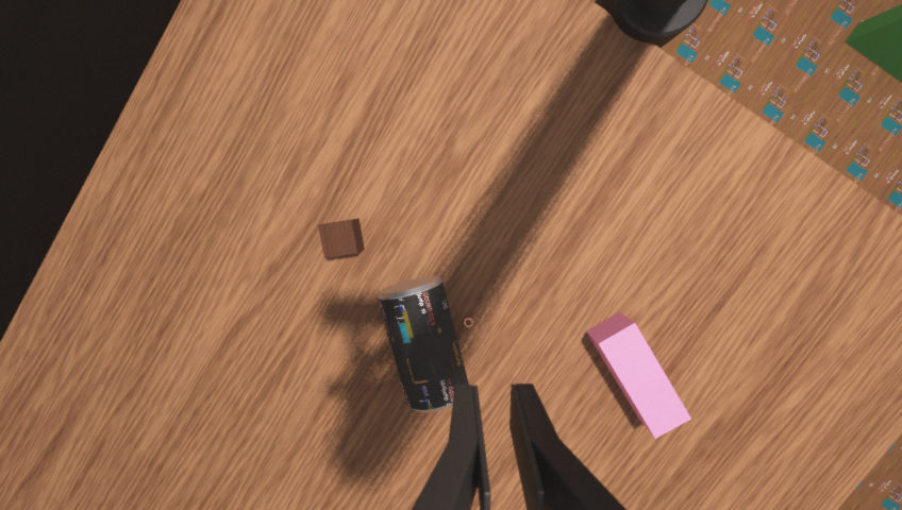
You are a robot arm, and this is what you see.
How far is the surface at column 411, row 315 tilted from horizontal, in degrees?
Approximately 0°
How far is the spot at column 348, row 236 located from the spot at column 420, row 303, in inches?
Approximately 3.9 inches
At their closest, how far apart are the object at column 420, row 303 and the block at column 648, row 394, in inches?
Approximately 5.3 inches
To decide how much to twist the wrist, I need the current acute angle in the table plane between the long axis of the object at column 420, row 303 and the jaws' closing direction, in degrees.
Approximately 77°
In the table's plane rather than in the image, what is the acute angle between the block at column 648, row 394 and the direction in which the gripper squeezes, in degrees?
Approximately 59°
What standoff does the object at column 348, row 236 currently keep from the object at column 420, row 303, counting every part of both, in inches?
Approximately 1.8 inches
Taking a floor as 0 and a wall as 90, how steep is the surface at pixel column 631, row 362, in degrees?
Approximately 0°
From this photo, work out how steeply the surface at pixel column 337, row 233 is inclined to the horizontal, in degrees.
Approximately 0°
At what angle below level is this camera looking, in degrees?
Approximately 83°
